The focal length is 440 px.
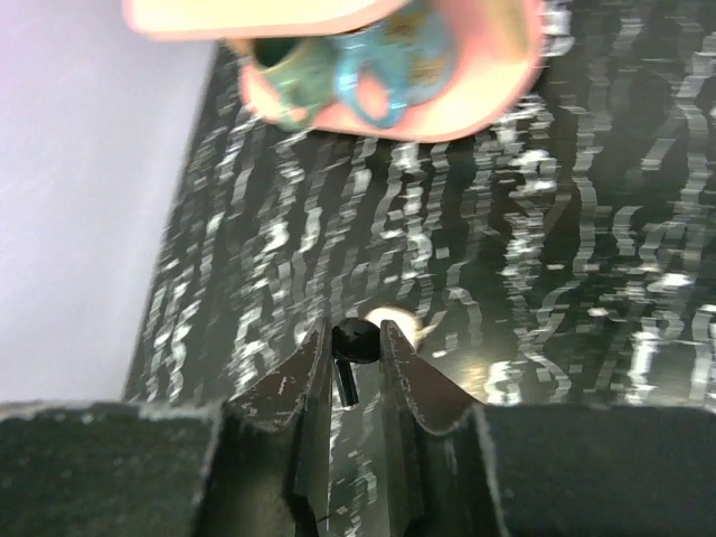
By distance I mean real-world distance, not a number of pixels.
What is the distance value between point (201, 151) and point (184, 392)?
353mm

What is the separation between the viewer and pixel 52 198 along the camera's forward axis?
57.7cm

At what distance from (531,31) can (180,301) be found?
53.1 centimetres

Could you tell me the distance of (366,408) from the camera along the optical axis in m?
0.429

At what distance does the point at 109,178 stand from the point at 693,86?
0.690 meters

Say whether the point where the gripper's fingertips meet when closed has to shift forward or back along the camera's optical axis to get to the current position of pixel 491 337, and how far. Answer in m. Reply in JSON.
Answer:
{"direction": "forward", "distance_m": 0.231}

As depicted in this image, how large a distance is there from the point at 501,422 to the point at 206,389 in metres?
0.577

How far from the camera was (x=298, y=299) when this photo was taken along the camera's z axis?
503 mm

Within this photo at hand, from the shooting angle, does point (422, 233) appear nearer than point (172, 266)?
Yes

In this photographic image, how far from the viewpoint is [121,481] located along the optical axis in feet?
0.099

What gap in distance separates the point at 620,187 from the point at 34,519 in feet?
1.324

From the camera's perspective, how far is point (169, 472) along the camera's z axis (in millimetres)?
31

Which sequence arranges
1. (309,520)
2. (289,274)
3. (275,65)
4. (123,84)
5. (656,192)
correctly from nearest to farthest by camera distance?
(309,520), (656,192), (275,65), (289,274), (123,84)

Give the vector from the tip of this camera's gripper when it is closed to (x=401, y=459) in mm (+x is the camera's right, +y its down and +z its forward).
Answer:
(7, 7, -88)

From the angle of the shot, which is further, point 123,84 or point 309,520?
point 123,84

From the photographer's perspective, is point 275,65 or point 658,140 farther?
point 275,65

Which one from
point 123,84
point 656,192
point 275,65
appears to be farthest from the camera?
point 123,84

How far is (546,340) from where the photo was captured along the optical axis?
0.356m

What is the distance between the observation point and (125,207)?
65.4 cm

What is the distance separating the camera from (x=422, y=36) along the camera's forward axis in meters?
0.356

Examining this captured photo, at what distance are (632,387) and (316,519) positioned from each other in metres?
0.323

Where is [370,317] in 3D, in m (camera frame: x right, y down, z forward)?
(0.009, 0.044, 0.442)

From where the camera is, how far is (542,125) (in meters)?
0.393

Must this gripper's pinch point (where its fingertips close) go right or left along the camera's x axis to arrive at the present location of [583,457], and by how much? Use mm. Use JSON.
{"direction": "right", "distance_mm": 18}

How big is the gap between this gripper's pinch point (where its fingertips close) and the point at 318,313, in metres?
0.339

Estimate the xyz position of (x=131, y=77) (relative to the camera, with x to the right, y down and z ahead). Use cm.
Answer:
(-33.9, -28.7, 63.6)

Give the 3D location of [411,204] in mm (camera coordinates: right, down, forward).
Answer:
(50, -71, 449)
